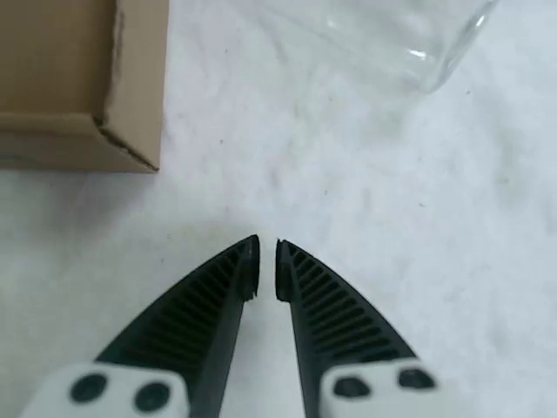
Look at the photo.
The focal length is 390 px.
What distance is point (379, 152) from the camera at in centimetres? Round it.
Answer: 18 cm
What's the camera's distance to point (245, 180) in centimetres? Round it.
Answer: 17 cm
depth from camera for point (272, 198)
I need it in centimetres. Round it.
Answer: 17 cm
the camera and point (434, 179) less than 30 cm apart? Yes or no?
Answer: yes
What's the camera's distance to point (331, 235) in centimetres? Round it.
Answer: 17 cm
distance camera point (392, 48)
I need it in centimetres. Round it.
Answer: 18 cm
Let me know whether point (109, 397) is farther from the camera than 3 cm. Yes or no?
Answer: yes
